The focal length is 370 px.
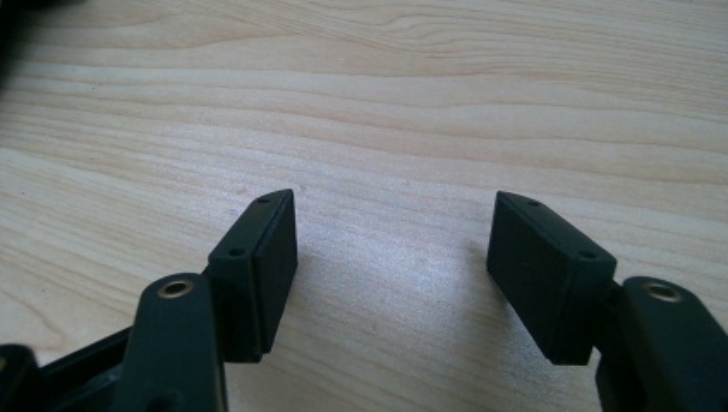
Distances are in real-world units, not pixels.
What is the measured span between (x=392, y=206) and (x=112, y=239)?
8.5 cm

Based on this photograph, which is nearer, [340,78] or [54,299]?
[54,299]

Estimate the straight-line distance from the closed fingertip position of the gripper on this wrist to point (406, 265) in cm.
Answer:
1.2

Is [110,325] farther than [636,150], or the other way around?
[636,150]

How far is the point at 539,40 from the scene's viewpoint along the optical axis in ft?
0.509

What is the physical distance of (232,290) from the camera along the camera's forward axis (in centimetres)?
6.6

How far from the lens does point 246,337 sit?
0.069 metres

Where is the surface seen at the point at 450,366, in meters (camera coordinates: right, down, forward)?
(0.022, 0.041, 0.095)

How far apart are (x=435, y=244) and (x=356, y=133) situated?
48 mm

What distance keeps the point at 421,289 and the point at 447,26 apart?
0.379 ft

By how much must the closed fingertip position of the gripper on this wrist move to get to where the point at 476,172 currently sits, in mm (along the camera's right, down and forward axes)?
(28, -17, 11)

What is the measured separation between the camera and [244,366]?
3.74 inches

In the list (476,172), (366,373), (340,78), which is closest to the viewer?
(366,373)

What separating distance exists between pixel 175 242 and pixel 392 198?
0.219ft

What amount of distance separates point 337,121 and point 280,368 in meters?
0.082

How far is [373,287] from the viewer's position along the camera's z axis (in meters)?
0.105

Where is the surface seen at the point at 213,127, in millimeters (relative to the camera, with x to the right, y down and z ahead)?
(-53, -27, 132)

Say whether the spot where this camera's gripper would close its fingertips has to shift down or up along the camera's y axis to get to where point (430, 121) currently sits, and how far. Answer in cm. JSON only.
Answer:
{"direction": "up", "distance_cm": 3.7}

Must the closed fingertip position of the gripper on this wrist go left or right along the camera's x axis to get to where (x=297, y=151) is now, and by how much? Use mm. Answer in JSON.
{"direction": "left", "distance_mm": 31}

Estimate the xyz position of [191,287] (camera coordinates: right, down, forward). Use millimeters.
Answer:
(-29, 14, 62)

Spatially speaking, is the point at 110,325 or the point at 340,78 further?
the point at 340,78

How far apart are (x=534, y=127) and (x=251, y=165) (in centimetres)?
9.9

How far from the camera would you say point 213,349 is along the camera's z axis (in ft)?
0.166

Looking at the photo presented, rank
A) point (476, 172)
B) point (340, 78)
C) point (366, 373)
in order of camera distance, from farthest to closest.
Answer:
point (340, 78)
point (476, 172)
point (366, 373)

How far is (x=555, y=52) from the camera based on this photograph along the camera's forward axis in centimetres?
15.2

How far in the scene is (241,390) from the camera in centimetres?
9.2

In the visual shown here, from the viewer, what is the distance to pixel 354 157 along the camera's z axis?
0.414 feet
